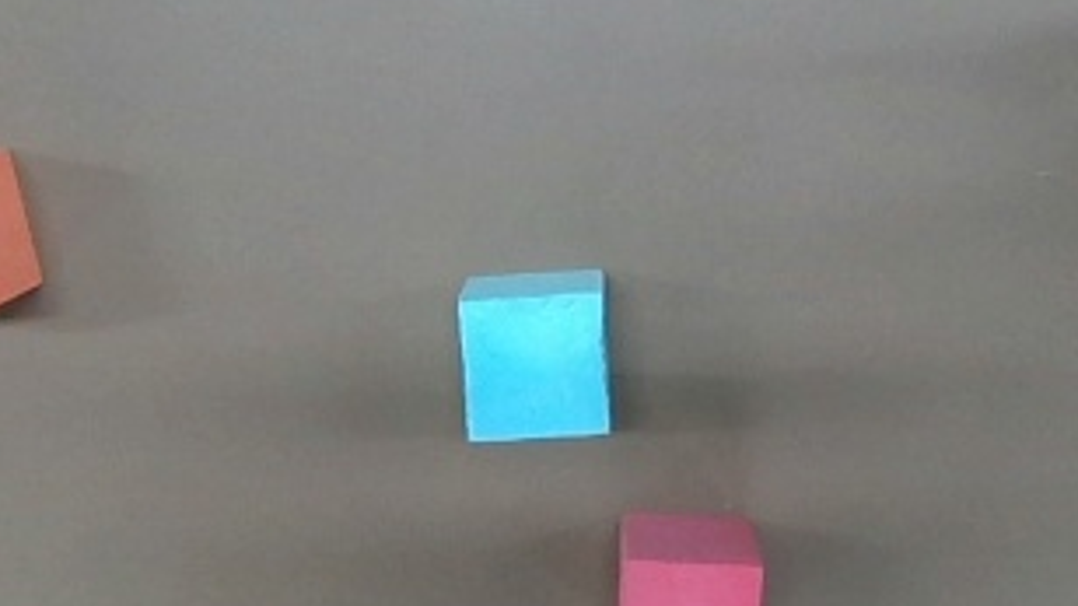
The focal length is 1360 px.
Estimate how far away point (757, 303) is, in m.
0.609
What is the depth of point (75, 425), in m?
0.626
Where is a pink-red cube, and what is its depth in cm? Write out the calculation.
Location: (691, 572)
Endpoints: (621, 604), (761, 604)
Apparent size = 761 - 621 = 140 px
Real size: about 5.9 cm
Depth = focal length * real size / apparent size = 1360 * 5.9 / 140 = 57.3 cm
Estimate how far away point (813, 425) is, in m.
0.620
